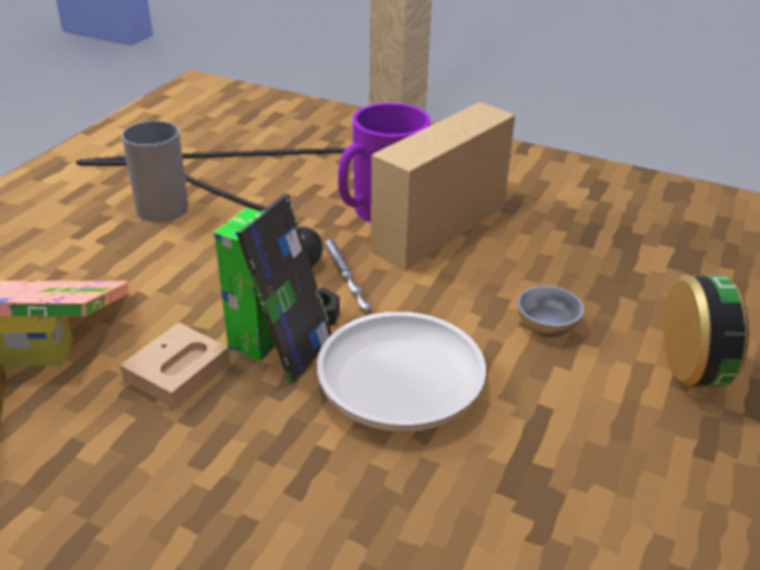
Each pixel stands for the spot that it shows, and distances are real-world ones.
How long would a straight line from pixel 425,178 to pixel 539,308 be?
15 cm
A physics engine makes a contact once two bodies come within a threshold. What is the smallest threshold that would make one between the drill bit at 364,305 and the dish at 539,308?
12 cm
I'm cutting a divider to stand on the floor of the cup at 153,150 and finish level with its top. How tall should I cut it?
8 cm
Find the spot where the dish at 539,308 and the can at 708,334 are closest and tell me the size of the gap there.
6 cm
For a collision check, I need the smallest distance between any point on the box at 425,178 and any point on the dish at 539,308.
11 cm
